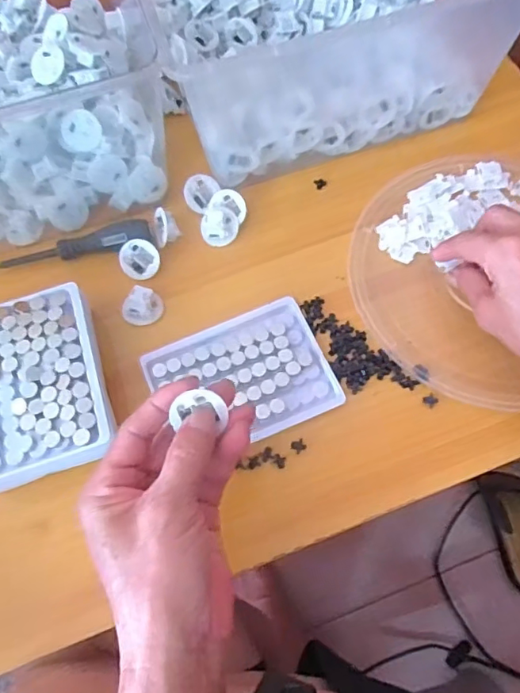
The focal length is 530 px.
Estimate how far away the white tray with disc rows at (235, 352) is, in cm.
39.4
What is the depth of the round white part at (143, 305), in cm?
42.4
